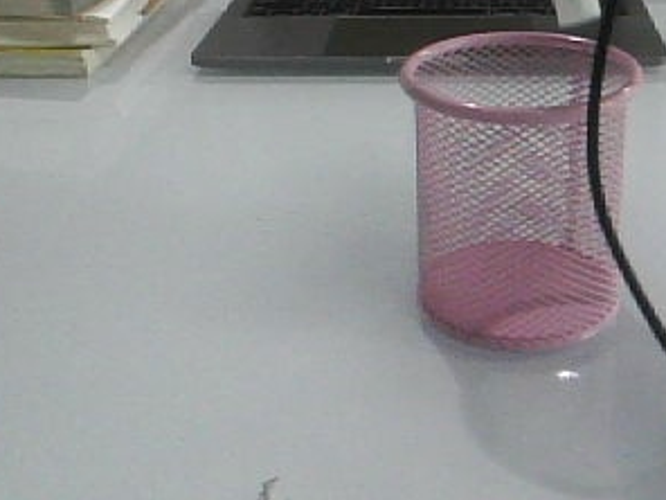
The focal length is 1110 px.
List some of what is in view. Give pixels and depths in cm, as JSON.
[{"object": "middle cream book", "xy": [102, 21], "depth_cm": 69.7}]
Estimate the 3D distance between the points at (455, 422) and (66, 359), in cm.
15.1
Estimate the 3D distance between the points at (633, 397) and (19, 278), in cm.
26.3
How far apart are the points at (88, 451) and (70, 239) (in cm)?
15.7
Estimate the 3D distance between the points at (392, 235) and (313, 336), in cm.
8.8
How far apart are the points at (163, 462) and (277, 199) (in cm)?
19.5
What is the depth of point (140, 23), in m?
0.770
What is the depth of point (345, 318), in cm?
43.9
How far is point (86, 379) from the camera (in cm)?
40.1
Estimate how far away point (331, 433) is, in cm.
37.2
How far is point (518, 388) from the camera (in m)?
0.396
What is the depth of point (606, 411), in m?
0.383
